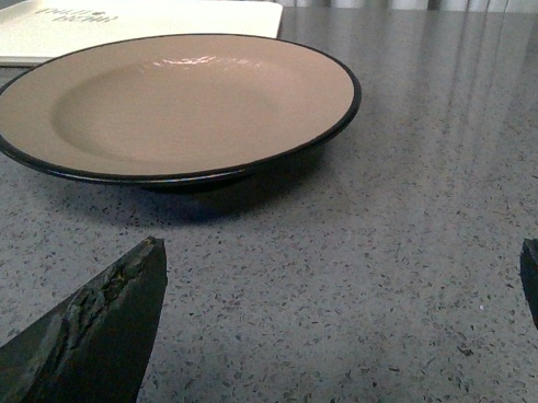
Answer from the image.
Question: What is the depth value of the plate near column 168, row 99?
Answer: about 32.7 cm

Question: Give the horizontal offset in the image from the fingertips to the plate.
Answer: 10.6 cm left

